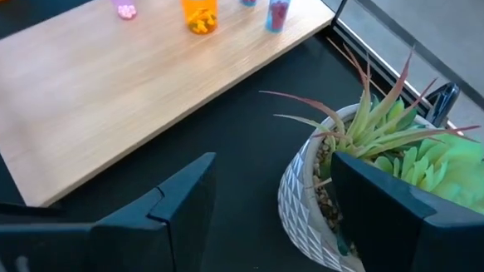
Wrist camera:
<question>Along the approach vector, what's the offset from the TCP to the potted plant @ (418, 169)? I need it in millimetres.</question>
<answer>Counting only the direction the gripper points, the potted plant @ (418, 169) is ahead of the jaw tips by 48mm.</answer>
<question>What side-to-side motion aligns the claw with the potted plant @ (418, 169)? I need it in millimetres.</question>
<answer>The lateral move that lines the hand up with the potted plant @ (418, 169) is 88mm to the right.</answer>
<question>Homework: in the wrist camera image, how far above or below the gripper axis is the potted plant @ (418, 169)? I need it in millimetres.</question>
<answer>Looking through the wrist camera, the vertical separation between the gripper's forward line and the potted plant @ (418, 169) is 28mm down.</answer>
